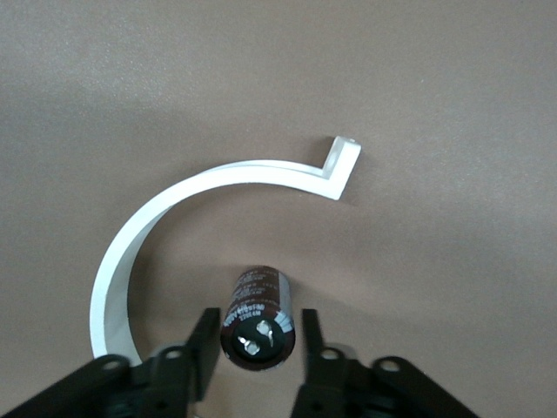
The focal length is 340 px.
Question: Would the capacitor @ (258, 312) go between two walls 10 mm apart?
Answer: Nope.

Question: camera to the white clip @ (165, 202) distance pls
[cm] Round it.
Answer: It's about 14 cm away.

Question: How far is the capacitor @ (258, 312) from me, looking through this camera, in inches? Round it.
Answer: I'd say 5 in.

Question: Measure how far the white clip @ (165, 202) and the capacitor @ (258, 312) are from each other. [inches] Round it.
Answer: I'd say 2 in.

